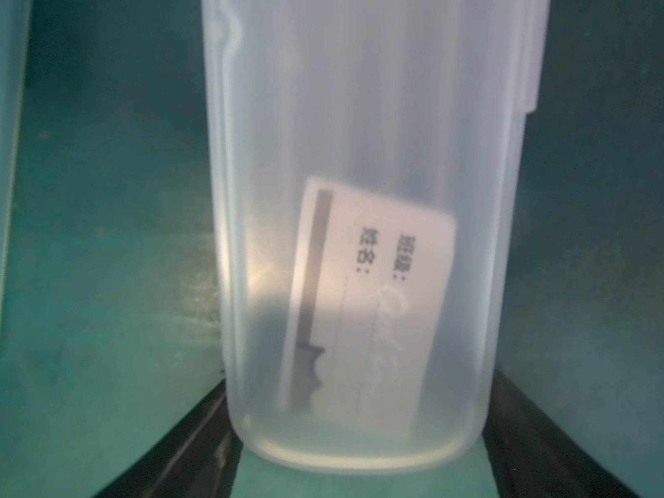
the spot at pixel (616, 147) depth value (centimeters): 7.6
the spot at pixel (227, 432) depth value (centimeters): 8.6
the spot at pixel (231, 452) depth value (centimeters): 9.1
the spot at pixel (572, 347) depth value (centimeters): 8.9
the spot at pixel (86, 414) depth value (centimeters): 10.5
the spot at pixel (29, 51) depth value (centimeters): 8.2
